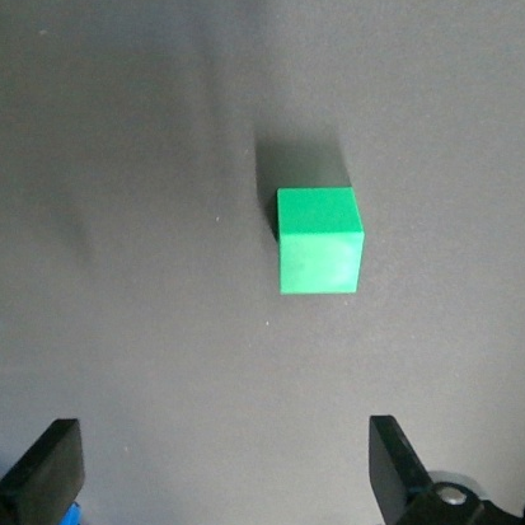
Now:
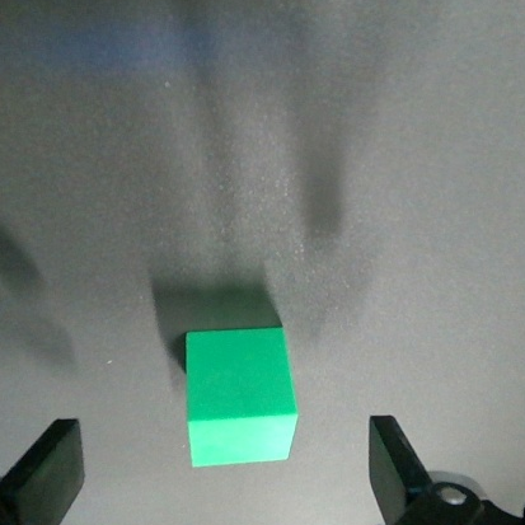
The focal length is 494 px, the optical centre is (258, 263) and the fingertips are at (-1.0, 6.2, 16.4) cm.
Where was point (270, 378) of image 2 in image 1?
[341, 215]
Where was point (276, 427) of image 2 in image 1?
[346, 250]
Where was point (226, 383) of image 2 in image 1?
[309, 218]
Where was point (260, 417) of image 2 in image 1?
[334, 234]
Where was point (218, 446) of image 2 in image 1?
[301, 266]
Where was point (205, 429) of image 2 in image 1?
[292, 242]
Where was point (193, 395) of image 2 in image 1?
[284, 225]
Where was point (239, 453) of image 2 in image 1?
[318, 278]
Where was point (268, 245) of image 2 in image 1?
[340, 105]
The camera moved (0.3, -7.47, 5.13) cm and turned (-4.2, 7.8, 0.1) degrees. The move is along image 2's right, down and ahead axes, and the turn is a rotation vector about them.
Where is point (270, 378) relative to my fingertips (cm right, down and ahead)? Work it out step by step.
Match in image 1: (341, 215)
Lens distortion: small
With the camera's turn undone = (341, 215) rotated by (4.2, -7.8, -0.1) degrees = (273, 179)
Disparity in y = 179 - 378 = -199 px
Pixels from centre = 179 - 263 = -84 px
Depth = (focal length * move down - pixels from centre * move ahead) / disparity = (494 * (-7.47) - (-84) * 5.13) / (-199) = (-3690.18 - (-430.92)) / (-199) = -3259.26 / (-199) = 16.4 cm
Right of the camera = (x - centre x) * depth / focal length = (270 - 258) * 16.4 / 494 = 0.4 cm
Down from the camera = (y - centre y) * depth / focal length = (378 - 263) * 16.4 / 494 = 3.8 cm
Offset = (right, down, depth) - fingertips = (0.4, 3.8, 16.4) - (-1.0, 6.2, 16.4) = (1.4, -2.4, 0.0) cm
Between the fingers? no
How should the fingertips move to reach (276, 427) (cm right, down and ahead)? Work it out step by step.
Match in image 1: (346, 250)
Lens distortion: small
With the camera's turn undone = (346, 250) rotated by (4.2, -7.8, -0.1) degrees = (278, 214)
Disparity in y = 214 - 427 = -213 px
Pixels from centre = 214 - 263 = -49 px
Depth = (focal length * move down - pixels from centre * move ahead) / disparity = (494 * (-7.47) - (-49) * 5.13) / (-213) = (-3690.18 - (-251.37)) / (-213) = -3438.81 / (-213) = 16.1 cm
Right of the camera = (x - centre x) * depth / focal length = (276 - 258) * 16.1 / 494 = 0.6 cm
Down from the camera = (y - centre y) * depth / focal length = (427 - 263) * 16.1 / 494 = 5.3 cm
Offset = (right, down, depth) - fingertips = (0.6, 5.3, 16.1) - (-1.0, 6.2, 16.4) = (1.6, -0.9, -0.3) cm
Between the fingers? yes
